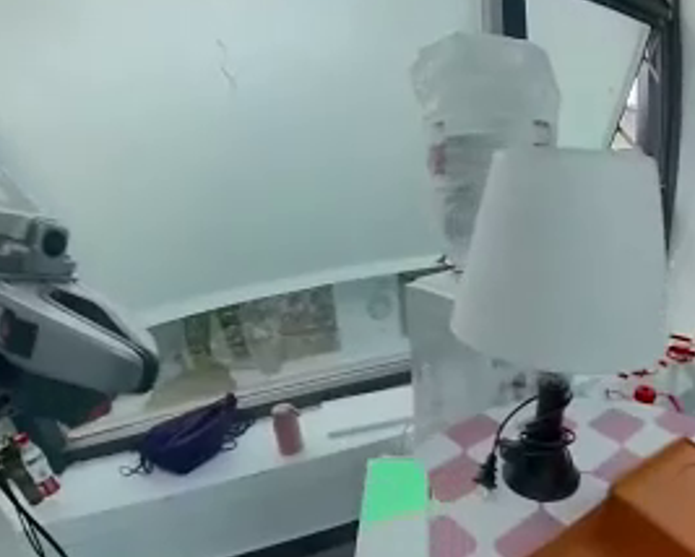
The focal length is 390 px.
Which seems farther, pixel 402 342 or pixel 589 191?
pixel 402 342

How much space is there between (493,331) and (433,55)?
646mm

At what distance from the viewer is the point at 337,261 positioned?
1321 millimetres

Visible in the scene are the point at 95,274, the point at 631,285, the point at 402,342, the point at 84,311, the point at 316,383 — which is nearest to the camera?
the point at 84,311

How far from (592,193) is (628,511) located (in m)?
0.285

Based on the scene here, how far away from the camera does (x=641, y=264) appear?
0.269 metres

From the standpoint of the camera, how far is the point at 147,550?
3.015 feet

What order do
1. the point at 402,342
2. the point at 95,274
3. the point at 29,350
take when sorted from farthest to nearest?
the point at 402,342 > the point at 95,274 > the point at 29,350

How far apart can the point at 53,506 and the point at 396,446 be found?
106.3cm

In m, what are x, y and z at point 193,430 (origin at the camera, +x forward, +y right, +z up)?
(1.070, -0.465, -0.423)

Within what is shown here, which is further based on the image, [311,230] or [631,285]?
[311,230]

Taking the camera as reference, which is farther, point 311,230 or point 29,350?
point 311,230

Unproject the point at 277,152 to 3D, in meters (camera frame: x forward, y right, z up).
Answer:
(1.216, -0.209, 0.379)

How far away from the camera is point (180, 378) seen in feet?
4.225

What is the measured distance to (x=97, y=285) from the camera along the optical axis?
1.130 metres

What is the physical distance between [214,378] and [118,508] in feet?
1.765

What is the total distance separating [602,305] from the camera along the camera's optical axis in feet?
0.882

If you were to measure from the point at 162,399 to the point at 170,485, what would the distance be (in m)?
0.378

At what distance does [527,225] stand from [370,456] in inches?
36.75

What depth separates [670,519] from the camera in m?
0.231

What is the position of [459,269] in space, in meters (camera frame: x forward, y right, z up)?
(0.847, 0.240, 0.026)

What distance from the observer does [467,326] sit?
0.348 m

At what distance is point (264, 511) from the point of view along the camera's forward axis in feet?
3.284
